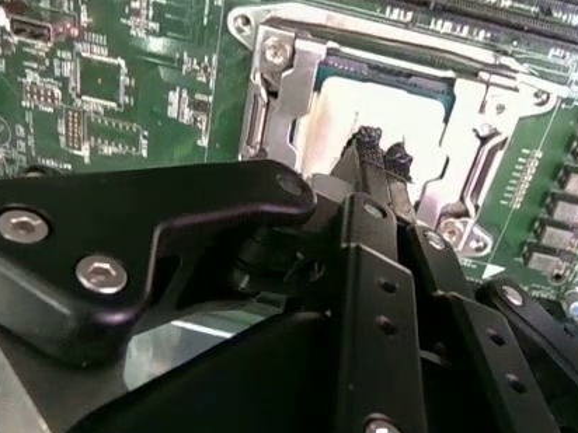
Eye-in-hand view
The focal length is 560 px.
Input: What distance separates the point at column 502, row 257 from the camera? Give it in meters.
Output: 0.195 m.
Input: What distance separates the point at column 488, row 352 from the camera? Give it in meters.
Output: 0.086 m.
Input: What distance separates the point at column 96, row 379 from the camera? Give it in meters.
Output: 0.073 m.
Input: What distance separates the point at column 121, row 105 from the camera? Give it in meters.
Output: 0.192 m.
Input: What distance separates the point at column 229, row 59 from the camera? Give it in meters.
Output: 0.178 m.
